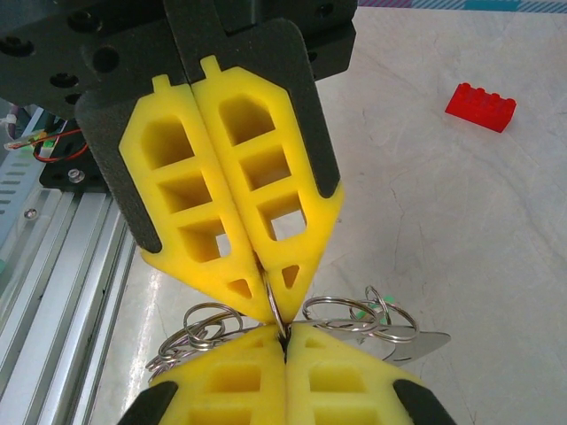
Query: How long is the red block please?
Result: roughly 2.5 in
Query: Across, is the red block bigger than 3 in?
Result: no
